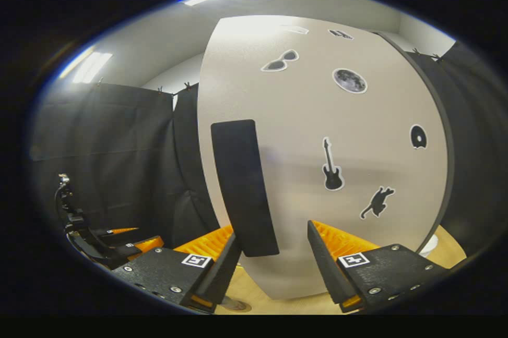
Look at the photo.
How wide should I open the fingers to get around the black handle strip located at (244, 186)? 3.1 centimeters
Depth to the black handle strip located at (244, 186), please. 11.5 centimeters
